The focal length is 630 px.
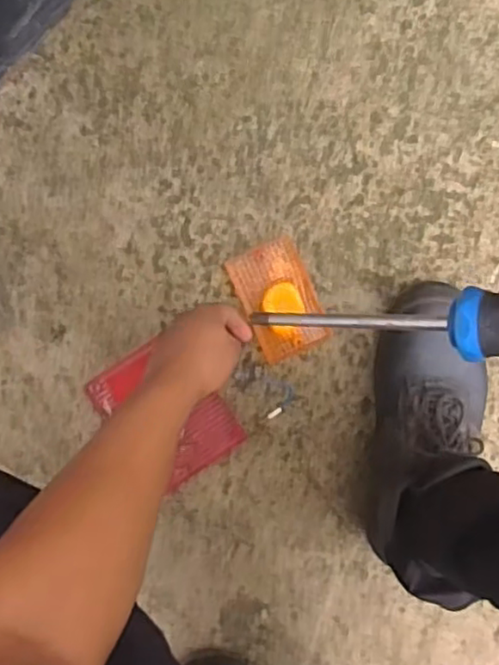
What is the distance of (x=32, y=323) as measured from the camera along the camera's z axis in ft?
2.284

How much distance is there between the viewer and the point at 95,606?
369 mm

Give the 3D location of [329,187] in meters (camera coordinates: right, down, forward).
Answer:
(0.087, -0.157, 0.671)

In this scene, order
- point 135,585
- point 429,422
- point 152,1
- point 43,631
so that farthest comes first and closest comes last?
point 152,1 > point 429,422 > point 135,585 > point 43,631

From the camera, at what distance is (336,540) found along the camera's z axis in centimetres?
70.4

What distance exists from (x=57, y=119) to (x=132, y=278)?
0.187 metres

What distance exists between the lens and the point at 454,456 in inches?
21.87

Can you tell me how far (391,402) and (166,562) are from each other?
0.306 metres

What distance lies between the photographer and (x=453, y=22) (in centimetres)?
65.1

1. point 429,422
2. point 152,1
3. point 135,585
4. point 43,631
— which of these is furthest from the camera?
point 152,1

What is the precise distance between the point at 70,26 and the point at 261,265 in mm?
323

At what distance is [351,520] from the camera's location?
2.304 ft

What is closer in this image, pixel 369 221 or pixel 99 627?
pixel 99 627

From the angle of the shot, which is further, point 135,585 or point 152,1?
point 152,1

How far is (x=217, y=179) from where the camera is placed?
67.7 centimetres

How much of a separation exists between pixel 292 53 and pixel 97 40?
208 millimetres

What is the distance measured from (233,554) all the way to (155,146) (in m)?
0.453

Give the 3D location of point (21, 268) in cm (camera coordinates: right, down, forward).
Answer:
(-24.5, -7.0, 69.1)

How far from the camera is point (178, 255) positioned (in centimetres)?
68.4

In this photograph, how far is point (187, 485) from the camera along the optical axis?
704 mm

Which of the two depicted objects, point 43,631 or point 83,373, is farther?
point 83,373

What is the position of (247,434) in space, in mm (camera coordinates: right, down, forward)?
(-1, 110, 697)

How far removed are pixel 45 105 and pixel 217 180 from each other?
0.198 metres
